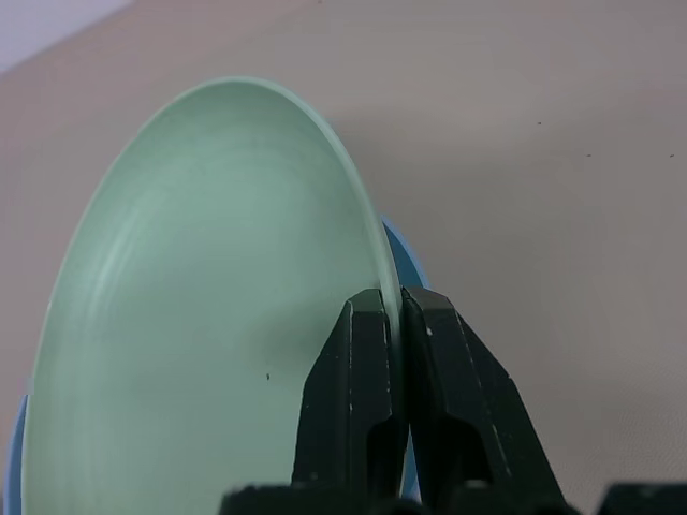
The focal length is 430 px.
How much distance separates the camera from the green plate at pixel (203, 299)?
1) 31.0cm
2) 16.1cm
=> 2) 16.1cm
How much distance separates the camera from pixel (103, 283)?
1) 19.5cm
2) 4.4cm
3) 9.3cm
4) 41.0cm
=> 1) 19.5cm
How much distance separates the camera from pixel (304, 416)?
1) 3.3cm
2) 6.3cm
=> 2) 6.3cm
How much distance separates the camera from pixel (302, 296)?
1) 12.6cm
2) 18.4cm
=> 1) 12.6cm
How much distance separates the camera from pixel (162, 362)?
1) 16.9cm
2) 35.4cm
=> 1) 16.9cm
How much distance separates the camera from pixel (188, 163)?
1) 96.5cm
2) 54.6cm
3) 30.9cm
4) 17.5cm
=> 4) 17.5cm
